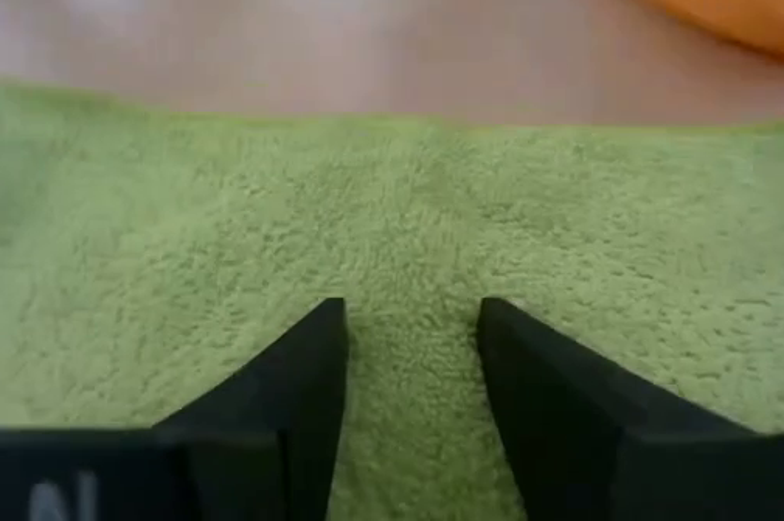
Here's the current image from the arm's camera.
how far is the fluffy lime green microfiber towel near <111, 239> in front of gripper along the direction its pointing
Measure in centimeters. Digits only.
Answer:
2.6
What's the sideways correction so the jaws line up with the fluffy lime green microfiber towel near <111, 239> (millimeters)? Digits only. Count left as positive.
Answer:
76
